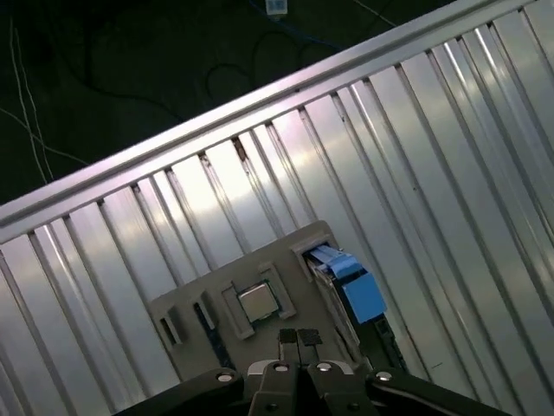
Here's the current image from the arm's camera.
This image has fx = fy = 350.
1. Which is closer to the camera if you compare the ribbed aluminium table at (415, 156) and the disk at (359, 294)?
disk
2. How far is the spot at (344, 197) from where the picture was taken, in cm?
38.1
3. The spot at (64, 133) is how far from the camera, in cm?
118.0
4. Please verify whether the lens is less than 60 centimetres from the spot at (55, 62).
no
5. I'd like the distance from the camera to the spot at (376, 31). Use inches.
48.7
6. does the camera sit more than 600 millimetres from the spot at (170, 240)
no
